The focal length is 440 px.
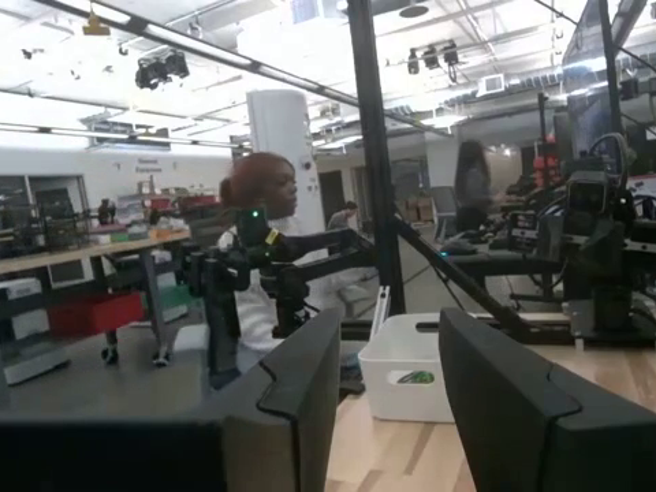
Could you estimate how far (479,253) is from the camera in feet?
4.189

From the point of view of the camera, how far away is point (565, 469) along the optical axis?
0.055 meters

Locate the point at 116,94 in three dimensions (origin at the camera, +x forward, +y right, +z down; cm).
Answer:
(500.7, -232.3, -166.6)

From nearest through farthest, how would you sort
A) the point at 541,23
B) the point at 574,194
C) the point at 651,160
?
1. the point at 574,194
2. the point at 651,160
3. the point at 541,23

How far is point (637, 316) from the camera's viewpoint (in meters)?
0.672

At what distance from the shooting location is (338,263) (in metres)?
0.854

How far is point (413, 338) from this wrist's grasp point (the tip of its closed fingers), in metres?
0.621

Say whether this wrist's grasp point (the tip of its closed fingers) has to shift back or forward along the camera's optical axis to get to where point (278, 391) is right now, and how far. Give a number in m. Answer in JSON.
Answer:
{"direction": "back", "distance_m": 0.043}

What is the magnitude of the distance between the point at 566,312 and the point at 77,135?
214.02 inches

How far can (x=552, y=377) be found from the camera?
2.68 inches

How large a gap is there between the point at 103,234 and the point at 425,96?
348.9 centimetres

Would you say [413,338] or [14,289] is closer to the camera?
[413,338]

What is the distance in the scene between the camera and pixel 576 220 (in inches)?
22.18

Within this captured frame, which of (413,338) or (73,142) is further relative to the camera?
(73,142)

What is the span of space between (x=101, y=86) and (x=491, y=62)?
4254mm

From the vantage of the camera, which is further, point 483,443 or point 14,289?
point 14,289

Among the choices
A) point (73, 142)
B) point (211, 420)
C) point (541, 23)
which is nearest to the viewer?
point (211, 420)

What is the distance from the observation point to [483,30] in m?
4.643

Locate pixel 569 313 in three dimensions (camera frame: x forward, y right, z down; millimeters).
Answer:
(751, 420, 118)

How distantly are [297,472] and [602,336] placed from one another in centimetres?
74.2

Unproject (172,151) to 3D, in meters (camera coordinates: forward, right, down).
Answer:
(5.217, -1.780, -1.094)

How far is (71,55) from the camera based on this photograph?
4384 mm

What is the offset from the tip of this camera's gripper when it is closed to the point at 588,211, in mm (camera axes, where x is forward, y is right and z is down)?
(449, 321, -64)

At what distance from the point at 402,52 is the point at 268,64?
145.9 centimetres

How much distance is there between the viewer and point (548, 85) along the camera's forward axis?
15.375 ft

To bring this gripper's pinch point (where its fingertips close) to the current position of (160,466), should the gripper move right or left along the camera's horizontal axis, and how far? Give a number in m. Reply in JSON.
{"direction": "left", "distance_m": 0.030}

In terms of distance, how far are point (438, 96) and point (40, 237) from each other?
12.960 feet
